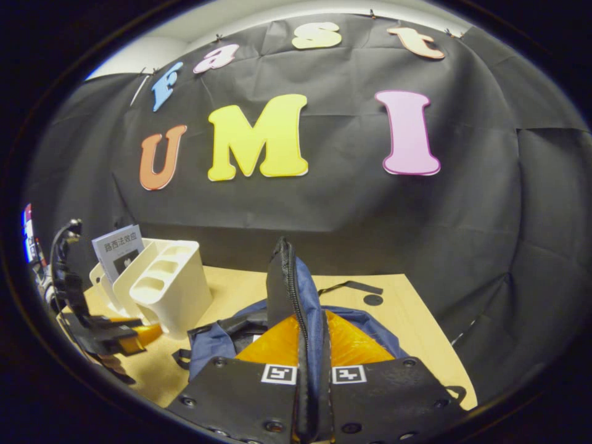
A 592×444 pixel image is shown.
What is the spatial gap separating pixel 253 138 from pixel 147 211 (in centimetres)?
63.2

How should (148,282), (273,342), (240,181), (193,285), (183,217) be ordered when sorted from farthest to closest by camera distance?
(183,217) → (240,181) → (193,285) → (148,282) → (273,342)

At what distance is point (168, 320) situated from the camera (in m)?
0.297

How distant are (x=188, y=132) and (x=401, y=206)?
819 millimetres

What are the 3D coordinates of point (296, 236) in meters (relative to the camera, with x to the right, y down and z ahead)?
(0.003, 0.048, 0.610)

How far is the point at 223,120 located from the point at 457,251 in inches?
36.58

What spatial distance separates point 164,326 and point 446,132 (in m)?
0.898

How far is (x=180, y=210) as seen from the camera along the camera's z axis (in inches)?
27.79

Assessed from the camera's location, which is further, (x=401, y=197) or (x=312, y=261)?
(x=312, y=261)

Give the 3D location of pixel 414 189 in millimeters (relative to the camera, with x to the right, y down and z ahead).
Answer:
(324, -111, 491)

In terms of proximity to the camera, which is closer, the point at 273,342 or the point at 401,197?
the point at 273,342

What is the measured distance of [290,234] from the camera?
2.007ft

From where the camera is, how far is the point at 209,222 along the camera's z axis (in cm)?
67.7

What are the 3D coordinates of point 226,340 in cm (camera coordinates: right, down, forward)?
(-14.8, 26.3, 32.1)

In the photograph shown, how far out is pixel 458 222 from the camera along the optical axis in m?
0.474

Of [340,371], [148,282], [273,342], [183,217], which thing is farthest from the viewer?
[183,217]

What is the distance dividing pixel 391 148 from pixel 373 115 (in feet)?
0.417

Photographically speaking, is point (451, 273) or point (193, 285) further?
point (451, 273)

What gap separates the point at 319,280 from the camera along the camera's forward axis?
2.031 feet

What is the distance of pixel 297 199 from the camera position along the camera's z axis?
587 mm

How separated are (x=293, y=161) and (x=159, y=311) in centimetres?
54.3

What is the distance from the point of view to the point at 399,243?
558 millimetres

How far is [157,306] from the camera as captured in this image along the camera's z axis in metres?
0.277
